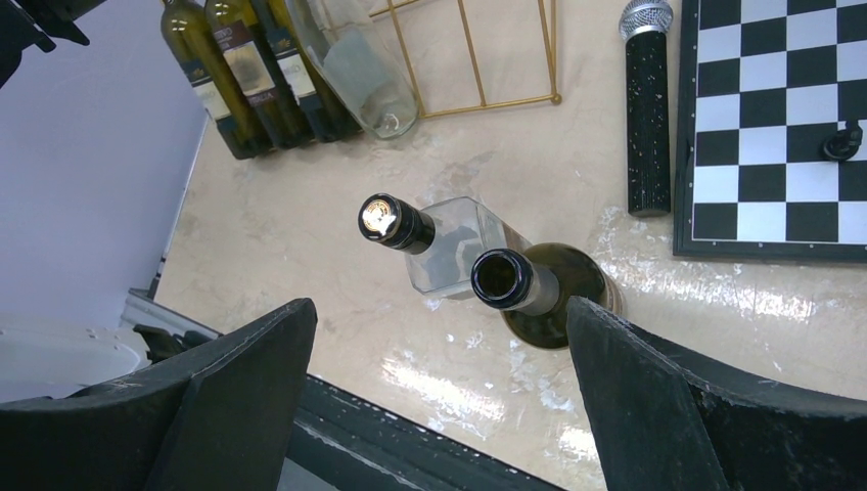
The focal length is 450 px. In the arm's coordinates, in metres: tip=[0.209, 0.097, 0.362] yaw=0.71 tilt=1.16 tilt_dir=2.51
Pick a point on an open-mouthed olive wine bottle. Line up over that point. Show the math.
Open-mouthed olive wine bottle: pixel (510, 281)
Going straight down, the gripper lands at: (595, 366)
Error right in the picture ≈ 0.007 m (measured in the arm's xy plane; from this camera angle, the point appears left of the landing spot)
Error up in the picture ≈ 0.028 m
Picture right, in the arm's axes = (cos(yaw), sin(yaw)) = (cos(0.71), sin(0.71)) = (0.758, 0.652)
Picture up, in the arm's axes = (-sin(yaw), cos(yaw)) = (-0.652, 0.758)
Move = error right * picture right + error up * picture up = 0.007 * (0.758, 0.652) + 0.028 * (-0.652, 0.758) = (-0.013, 0.026) m
Target = tip + move = (0.209, 0.097) + (-0.013, 0.026) = (0.196, 0.123) m
Length of the move = sqrt((-0.013)^2 + 0.026^2) = 0.029 m
Lined up before moving (within 0.02 m)? 0.029 >= 0.02, so no
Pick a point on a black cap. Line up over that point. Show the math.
Black cap: pixel (408, 231)
Going straight down, the gripper lands at: (595, 366)
Error right in the picture ≈ -0.061 m
Error up in the picture ≈ 0.070 m
Picture right, in the arm's axes = (cos(yaw), sin(yaw)) = (cos(0.71), sin(0.71)) = (0.758, 0.652)
Picture up, in the arm's axes = (-sin(yaw), cos(yaw)) = (-0.652, 0.758)
Move = error right * picture right + error up * picture up = -0.061 * (0.758, 0.652) + 0.070 * (-0.652, 0.758) = (-0.092, 0.013) m
Target = tip + move = (0.209, 0.097) + (-0.092, 0.013) = (0.117, 0.110) m
Length of the move = sqrt((-0.092)^2 + 0.013^2) = 0.093 m
Lined up before moving (within 0.02 m)? 0.093 >= 0.02, so no
